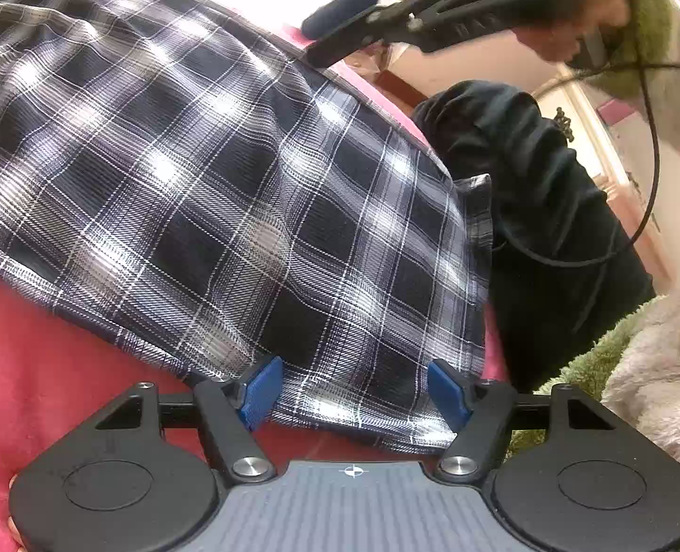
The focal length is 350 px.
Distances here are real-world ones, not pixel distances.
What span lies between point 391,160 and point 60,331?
28.9cm

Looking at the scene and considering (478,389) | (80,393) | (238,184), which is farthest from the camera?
(238,184)

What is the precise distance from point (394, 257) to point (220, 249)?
129 millimetres

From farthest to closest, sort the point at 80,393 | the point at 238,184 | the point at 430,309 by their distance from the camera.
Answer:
the point at 430,309 → the point at 238,184 → the point at 80,393

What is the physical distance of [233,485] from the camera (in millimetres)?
61

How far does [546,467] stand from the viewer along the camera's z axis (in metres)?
0.055

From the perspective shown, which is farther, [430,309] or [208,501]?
[430,309]

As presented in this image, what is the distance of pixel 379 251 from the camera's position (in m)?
0.253

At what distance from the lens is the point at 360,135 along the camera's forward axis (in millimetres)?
297

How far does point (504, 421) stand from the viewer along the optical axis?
0.078 meters

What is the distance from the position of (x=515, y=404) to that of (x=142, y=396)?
11.2 cm

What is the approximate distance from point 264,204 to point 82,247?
0.114 m

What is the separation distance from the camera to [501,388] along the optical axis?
96mm

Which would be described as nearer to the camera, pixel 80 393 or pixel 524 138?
pixel 80 393

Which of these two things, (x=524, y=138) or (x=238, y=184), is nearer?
(x=238, y=184)

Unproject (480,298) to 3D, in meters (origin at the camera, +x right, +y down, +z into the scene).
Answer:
(0.128, 0.020, 0.300)

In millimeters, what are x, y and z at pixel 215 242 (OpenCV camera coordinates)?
(-70, -19, 186)

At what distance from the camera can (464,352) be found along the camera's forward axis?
0.263 metres

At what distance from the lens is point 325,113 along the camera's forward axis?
285mm

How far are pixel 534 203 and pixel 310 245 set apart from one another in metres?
0.243

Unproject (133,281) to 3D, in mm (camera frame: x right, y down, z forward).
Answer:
(-105, 2, 155)

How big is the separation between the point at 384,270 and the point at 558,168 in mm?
238

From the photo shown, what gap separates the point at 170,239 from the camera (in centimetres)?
17.2
